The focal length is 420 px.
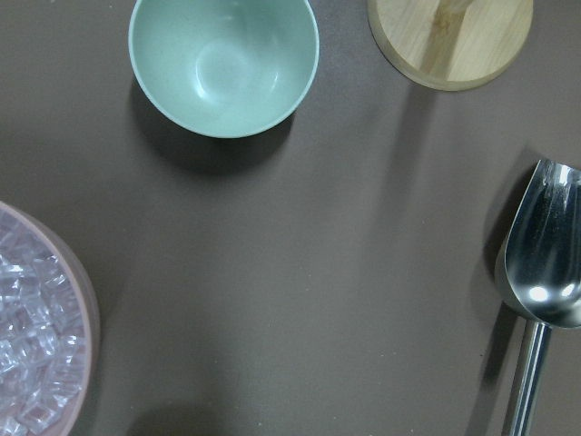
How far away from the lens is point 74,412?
24.6 centimetres

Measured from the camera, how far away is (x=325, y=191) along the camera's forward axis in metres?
0.362

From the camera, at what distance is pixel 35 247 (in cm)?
27.5

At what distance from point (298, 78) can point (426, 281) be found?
0.670 feet

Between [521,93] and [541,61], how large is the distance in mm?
36

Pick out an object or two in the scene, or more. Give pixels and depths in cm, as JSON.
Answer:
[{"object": "steel scoop", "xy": [543, 264], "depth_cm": 35.5}, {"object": "green bowl", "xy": [223, 64], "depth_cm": 34.5}]

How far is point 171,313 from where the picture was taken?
13.70 inches

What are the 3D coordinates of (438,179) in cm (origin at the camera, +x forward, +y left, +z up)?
(37.2, -13.0, 3.3)

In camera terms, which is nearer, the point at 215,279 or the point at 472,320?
the point at 215,279

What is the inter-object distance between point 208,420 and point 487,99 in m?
0.370

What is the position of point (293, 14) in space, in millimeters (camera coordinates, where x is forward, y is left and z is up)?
(315, -2, 152)

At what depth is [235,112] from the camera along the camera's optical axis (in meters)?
0.342

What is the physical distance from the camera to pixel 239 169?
1.163 feet

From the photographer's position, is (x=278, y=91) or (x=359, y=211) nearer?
(x=278, y=91)

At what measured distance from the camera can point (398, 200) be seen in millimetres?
368

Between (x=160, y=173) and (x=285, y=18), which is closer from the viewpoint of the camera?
(x=285, y=18)

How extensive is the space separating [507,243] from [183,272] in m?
0.272

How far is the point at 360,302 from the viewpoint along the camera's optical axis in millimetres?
364
